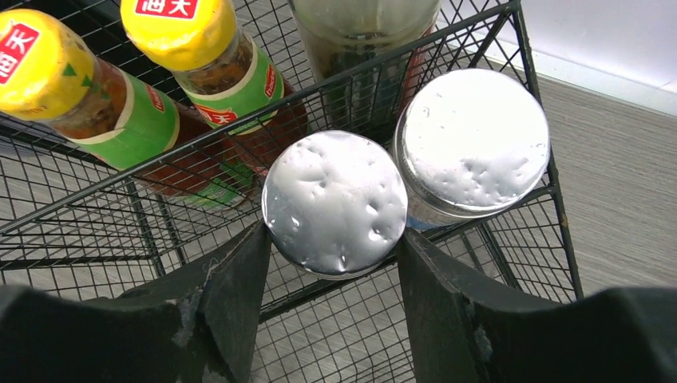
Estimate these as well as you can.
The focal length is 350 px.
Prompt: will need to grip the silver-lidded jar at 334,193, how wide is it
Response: Approx. 5.0 cm

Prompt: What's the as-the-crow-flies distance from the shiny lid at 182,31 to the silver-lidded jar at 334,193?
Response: Approx. 6.8 cm

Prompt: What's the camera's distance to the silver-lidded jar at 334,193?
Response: Approx. 12.0 cm

